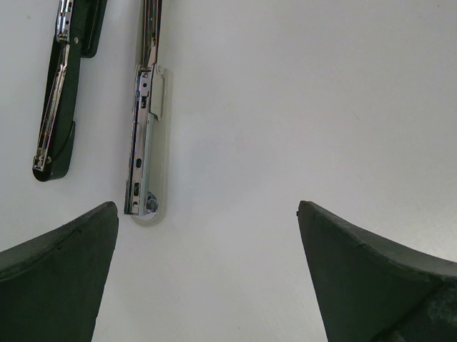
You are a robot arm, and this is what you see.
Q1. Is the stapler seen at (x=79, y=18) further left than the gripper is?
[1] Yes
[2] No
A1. [1] Yes

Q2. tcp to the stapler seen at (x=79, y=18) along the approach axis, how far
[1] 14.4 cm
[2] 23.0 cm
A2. [2] 23.0 cm

